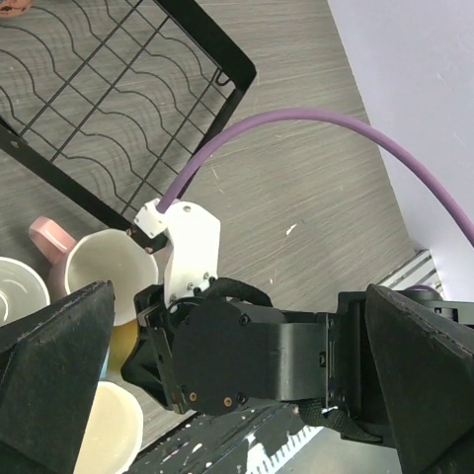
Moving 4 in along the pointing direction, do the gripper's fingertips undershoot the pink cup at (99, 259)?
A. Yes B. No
A
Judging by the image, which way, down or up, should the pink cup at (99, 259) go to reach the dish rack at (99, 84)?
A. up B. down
A
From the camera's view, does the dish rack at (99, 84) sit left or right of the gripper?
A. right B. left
B
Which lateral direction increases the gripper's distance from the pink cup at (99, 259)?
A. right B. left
A
